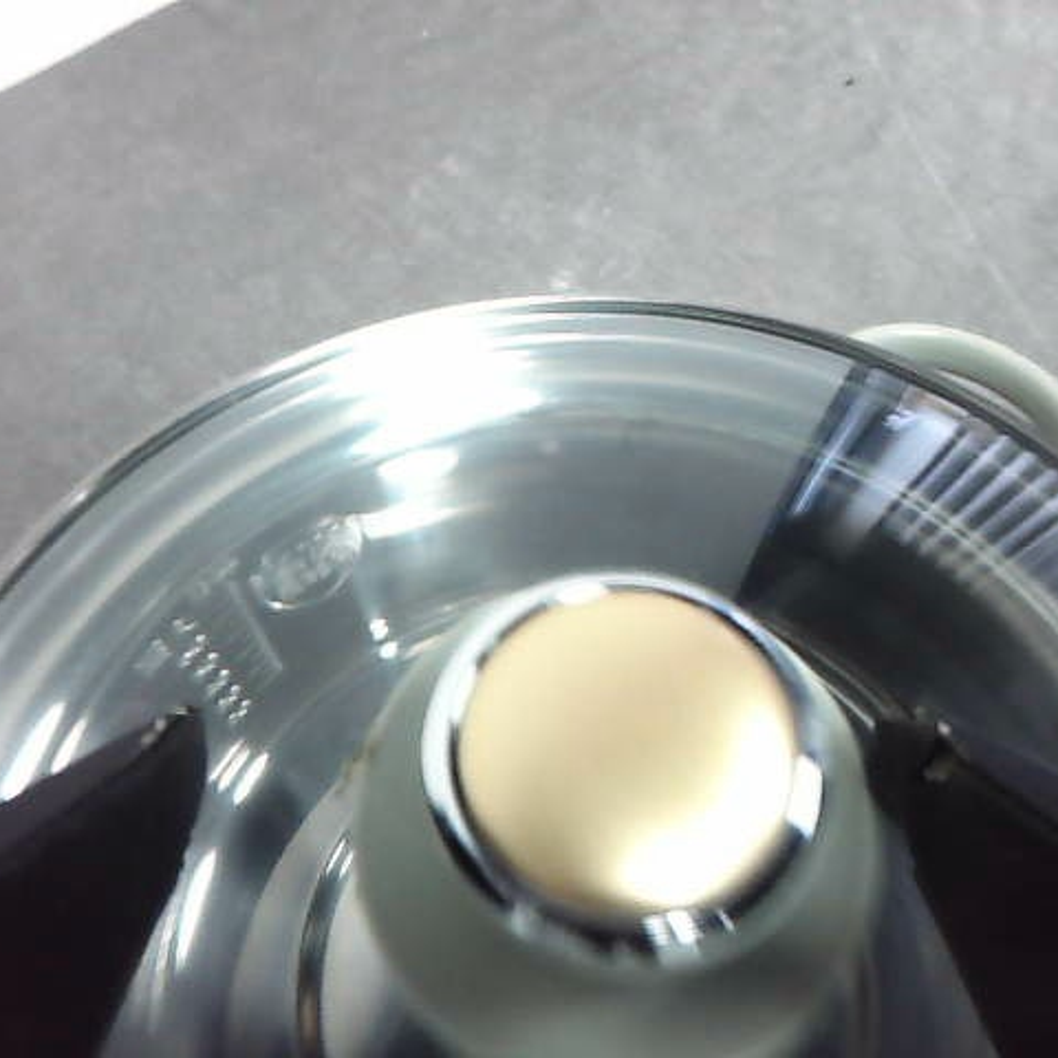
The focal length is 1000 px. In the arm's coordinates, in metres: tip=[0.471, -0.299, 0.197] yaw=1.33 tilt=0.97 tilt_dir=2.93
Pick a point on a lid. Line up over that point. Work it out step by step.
Lid: at (267, 560)
Where the gripper would land: (544, 732)
Gap right in the image ~ -0.057 m
Gap up in the image ~ 0.058 m
Image right, in the arm's axes = (cos(yaw), sin(yaw)) = (cos(1.33), sin(1.33)) = (0.238, 0.971)
Image up, in the arm's axes = (-sin(yaw), cos(yaw)) = (-0.971, 0.238)
Move = gap right * image right + gap up * image up = -0.057 * (0.238, 0.971) + 0.058 * (-0.971, 0.238) = (-0.070, -0.042) m
Goal = tip + move = (0.471, -0.299) + (-0.070, -0.042) = (0.401, -0.341) m
Distance to move = sqrt((-0.070)**2 + (-0.042)**2) = 0.082 m
Lined up before the move (within 0.02 m)? 0.082 >= 0.02, so no
